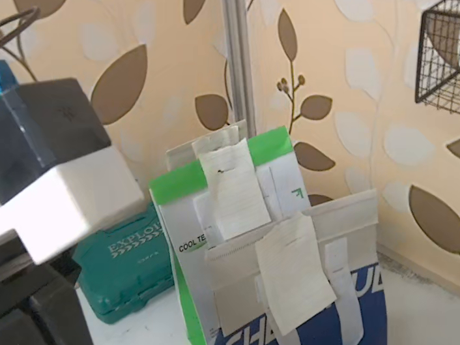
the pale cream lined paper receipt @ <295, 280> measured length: 10 cm
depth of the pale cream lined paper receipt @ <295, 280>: 44 cm
